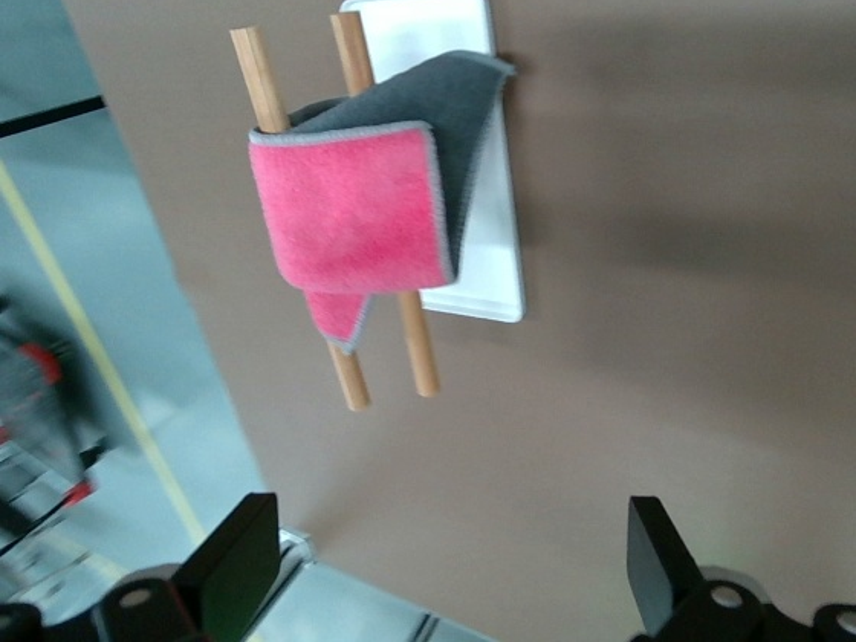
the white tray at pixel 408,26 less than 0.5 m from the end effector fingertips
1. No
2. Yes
2.
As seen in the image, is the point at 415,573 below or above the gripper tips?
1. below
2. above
1.
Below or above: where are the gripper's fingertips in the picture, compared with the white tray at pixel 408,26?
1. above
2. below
2.
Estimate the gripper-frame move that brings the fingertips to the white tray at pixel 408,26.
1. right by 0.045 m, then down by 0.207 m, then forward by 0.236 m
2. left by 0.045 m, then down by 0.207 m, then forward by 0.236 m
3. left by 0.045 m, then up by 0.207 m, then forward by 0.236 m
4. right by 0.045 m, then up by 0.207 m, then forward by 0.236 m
3.
